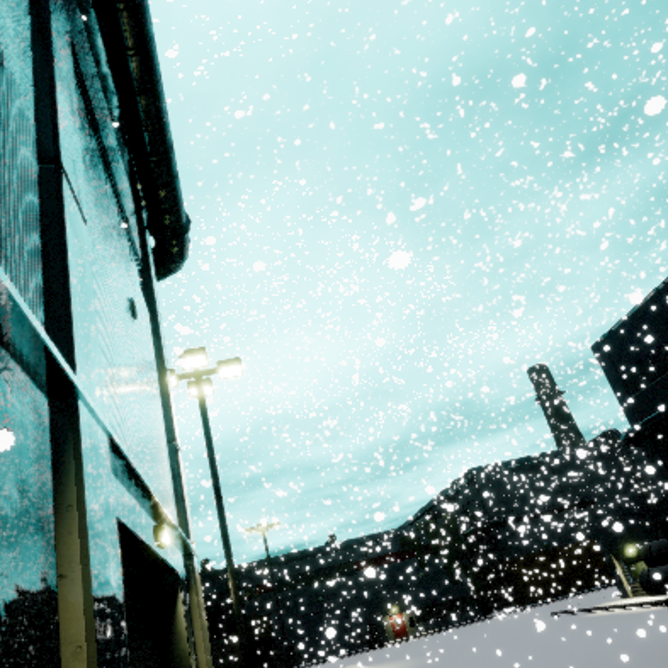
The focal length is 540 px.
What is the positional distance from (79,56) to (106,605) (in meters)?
9.61

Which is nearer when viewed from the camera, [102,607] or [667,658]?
[102,607]

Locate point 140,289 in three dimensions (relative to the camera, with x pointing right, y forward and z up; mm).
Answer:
(-4584, 12666, 979)

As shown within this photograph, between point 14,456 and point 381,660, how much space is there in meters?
42.1

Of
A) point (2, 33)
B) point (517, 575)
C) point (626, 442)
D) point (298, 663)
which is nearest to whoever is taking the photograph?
point (2, 33)

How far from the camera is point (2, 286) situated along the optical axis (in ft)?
9.50

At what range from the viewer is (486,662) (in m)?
23.8

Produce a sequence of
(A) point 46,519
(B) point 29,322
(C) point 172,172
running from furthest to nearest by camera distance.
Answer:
(C) point 172,172
(A) point 46,519
(B) point 29,322

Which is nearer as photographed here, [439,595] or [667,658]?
[667,658]

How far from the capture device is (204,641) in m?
10.1

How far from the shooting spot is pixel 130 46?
10.6 m

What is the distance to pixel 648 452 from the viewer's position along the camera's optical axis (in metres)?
32.2

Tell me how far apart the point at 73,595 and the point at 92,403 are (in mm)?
1553

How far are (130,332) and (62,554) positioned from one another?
21.1 ft

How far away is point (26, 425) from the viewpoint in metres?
3.46

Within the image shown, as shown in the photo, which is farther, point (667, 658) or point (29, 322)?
point (667, 658)

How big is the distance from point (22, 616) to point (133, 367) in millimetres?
6536

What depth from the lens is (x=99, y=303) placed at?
278 inches

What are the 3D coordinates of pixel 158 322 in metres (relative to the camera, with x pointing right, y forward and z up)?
(-4.50, 13.68, 0.25)

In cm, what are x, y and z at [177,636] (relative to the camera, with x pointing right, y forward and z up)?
(-285, 914, -549)

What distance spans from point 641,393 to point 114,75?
31980 mm

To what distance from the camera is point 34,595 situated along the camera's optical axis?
299cm

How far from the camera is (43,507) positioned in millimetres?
3448
